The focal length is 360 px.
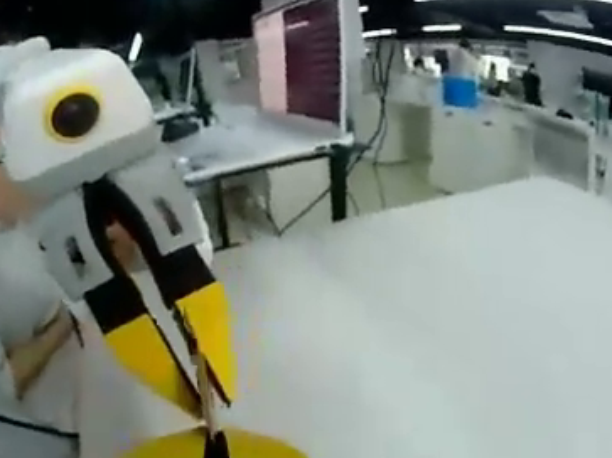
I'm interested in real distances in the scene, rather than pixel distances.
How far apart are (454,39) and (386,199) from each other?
3.464 metres

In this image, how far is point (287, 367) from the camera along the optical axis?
298 millimetres

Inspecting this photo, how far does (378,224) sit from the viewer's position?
1.895ft

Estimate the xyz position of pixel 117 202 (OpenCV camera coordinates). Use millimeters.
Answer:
(-92, -15, 159)

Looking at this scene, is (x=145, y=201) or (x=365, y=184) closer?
(x=145, y=201)

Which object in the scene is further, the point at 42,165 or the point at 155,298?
the point at 155,298

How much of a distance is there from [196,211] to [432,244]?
0.420 meters

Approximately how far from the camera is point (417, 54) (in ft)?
15.252

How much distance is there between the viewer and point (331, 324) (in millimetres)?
352

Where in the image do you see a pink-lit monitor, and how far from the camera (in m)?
(299, 49), 0.575 m

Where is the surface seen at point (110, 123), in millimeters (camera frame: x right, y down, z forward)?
(-85, -51, 140)

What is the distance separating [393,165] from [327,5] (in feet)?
11.027

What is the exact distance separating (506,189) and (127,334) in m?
0.861

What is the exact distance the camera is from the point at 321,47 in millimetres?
516

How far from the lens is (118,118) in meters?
0.143

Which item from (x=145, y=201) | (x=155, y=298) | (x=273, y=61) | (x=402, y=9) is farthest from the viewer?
(x=402, y=9)

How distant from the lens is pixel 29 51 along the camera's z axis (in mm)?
123

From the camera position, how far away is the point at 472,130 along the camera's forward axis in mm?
2367

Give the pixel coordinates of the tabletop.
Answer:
[528,322]
